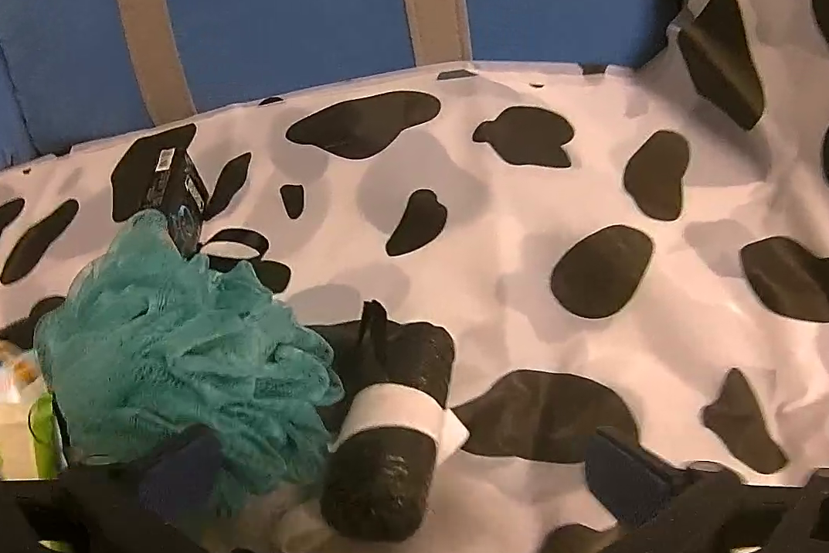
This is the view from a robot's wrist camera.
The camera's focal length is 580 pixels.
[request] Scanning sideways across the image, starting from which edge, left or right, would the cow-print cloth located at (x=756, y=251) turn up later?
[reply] left
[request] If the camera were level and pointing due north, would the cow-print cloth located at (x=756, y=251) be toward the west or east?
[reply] east
